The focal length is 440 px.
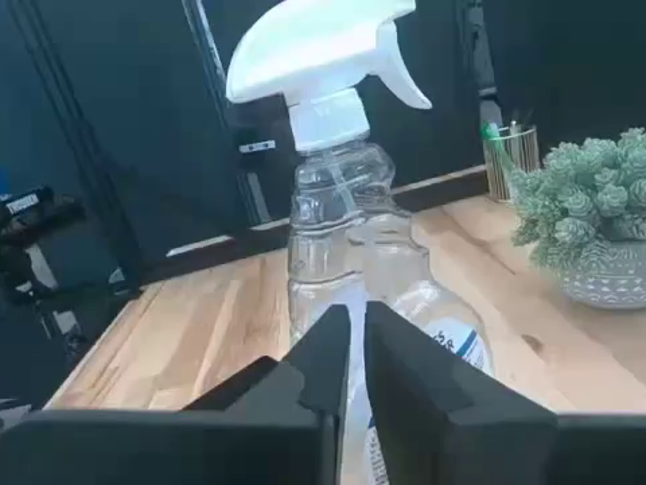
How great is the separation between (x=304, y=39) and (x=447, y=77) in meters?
0.60

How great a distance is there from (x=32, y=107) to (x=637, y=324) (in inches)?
33.08

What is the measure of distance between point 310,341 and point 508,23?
0.76 metres

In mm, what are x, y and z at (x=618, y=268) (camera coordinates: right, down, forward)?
(231, 21, 342)

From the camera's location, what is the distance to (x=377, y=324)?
3.59 inches

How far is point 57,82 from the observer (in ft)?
2.16

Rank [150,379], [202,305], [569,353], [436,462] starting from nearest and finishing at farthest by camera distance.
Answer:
[436,462] → [569,353] → [150,379] → [202,305]

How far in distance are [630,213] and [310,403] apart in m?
0.35

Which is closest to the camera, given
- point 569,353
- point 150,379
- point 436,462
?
point 436,462

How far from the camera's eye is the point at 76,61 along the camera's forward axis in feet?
2.19

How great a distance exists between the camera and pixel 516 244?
16.38 inches

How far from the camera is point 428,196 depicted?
2.529 feet

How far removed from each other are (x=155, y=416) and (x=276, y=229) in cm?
74.4

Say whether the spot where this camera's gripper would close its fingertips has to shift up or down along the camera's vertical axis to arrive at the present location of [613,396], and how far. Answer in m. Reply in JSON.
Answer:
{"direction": "down", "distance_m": 0.084}

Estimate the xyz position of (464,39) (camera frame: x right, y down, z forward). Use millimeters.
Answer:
(225, -322, 694)

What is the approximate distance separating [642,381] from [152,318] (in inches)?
22.33

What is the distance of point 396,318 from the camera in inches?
3.70

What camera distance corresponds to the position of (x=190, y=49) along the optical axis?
667 mm

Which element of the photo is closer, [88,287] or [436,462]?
[436,462]

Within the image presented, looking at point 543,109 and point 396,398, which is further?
point 543,109

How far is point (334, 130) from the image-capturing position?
0.19 meters

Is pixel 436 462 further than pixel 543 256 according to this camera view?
No

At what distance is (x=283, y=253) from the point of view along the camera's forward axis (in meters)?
0.73

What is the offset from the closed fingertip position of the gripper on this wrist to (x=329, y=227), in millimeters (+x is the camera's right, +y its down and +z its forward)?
(-6, -26, 70)

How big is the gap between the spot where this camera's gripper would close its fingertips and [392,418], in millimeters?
33

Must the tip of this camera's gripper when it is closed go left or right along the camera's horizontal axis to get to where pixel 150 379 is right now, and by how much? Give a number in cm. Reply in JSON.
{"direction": "left", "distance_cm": 19.8}

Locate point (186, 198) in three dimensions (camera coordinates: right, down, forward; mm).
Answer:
(-238, -76, 755)
